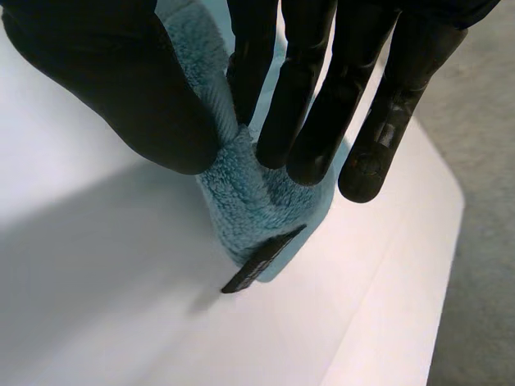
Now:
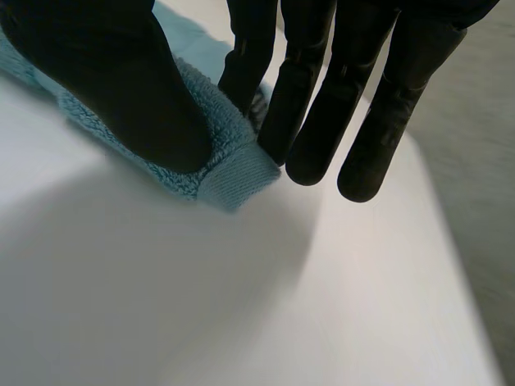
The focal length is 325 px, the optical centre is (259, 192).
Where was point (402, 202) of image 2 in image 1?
[422, 256]
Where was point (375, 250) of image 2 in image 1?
[387, 285]
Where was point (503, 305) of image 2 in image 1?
[494, 352]
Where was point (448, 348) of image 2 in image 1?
[406, 351]
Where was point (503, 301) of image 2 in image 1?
[495, 349]
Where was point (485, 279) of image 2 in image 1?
[485, 325]
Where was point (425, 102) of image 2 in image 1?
[487, 171]
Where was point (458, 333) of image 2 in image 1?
[418, 346]
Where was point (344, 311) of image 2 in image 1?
[357, 312]
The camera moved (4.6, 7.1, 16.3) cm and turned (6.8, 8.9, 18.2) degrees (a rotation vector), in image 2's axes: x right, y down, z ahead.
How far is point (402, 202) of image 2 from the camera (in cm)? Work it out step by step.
Match in image 1: (422, 256)
Lens distortion: small
Corrected for the turn = (422, 256) rotated by (-6.8, -8.9, -18.2) degrees = (383, 246)
Shift in y = 246 - 202 = 44 px
Pixels from centre = 246 - 192 = 54 px
Depth = (focal length * move down - pixels from centre * move ahead) / shift = (325 * 7.1 - 54 * 16.3) / 44 = (2307.5 - 880.2) / 44 = 1427.3 / 44 = 32.4 cm
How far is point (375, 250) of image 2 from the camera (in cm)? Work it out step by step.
Match in image 1: (387, 285)
Lens distortion: small
Corrected for the turn = (387, 285) rotated by (-6.8, -8.9, -18.2) degrees = (363, 285)
Shift in y = 285 - 250 = 35 px
Pixels from centre = 285 - 192 = 93 px
Depth = (focal length * move down - pixels from centre * move ahead) / shift = (325 * 7.1 - 93 * 16.3) / 35 = (2307.5 - 1515.9) / 35 = 791.6 / 35 = 22.6 cm
